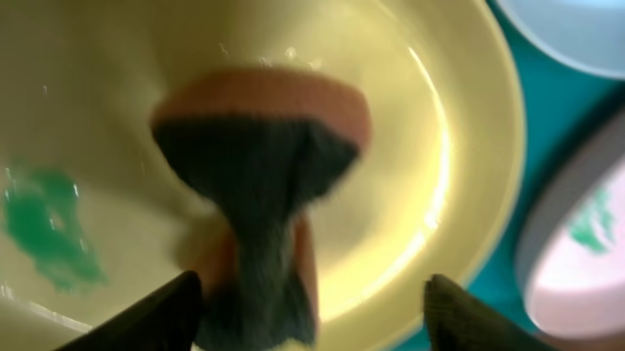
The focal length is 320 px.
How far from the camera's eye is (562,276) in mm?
184

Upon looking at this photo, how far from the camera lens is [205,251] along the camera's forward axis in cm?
11.8

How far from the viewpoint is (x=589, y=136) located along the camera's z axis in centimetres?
12.6

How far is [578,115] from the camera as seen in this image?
0.120 meters

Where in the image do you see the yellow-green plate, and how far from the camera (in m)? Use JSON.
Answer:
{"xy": [410, 146], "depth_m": 0.109}

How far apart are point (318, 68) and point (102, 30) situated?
0.054m

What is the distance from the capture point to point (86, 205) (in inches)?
3.87

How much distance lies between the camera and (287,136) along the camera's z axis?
0.207ft

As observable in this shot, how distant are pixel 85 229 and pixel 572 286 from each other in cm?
25.6

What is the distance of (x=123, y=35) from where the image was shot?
75 mm

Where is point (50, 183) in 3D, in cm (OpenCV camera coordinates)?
(-7.7, 0.2, 9.2)

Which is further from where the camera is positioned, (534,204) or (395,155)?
(534,204)

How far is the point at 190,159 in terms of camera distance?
6.3 centimetres

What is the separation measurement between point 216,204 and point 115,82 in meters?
0.044

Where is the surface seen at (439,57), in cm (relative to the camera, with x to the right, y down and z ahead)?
(3.7, -3.5, 9.2)

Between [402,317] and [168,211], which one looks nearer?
[168,211]

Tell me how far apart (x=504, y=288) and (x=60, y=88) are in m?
0.224

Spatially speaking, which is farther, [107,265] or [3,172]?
[107,265]
